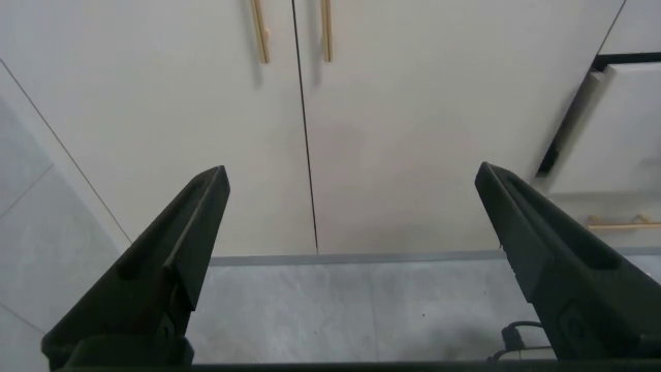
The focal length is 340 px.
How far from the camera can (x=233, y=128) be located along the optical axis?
50.2cm

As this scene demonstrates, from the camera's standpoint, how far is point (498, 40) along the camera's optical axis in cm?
41.8

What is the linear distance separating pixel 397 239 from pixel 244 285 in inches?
14.59

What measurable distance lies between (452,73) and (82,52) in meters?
0.480

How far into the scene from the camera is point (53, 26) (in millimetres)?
402

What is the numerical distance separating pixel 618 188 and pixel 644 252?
37.0 cm

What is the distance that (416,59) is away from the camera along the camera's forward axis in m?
0.434

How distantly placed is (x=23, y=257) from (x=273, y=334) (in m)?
0.446

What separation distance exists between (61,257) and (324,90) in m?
0.521

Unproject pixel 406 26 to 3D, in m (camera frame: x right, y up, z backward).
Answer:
(0.097, 0.198, -0.406)

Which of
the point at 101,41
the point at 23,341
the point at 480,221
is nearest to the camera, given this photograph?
the point at 101,41

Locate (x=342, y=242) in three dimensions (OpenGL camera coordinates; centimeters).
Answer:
(3.1, -10.8, -68.9)

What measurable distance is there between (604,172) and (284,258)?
0.654m

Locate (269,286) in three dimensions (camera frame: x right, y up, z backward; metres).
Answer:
(-0.134, -0.225, -0.779)

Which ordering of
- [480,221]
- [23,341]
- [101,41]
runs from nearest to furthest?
[101,41]
[23,341]
[480,221]

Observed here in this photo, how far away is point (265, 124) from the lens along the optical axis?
498mm

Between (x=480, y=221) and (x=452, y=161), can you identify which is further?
(x=480, y=221)

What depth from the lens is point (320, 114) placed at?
488mm

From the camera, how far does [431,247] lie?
27.76 inches

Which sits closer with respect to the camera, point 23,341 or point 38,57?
point 38,57

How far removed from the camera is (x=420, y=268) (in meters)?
0.799

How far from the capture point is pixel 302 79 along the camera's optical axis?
0.451 metres

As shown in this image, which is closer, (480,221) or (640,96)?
(640,96)
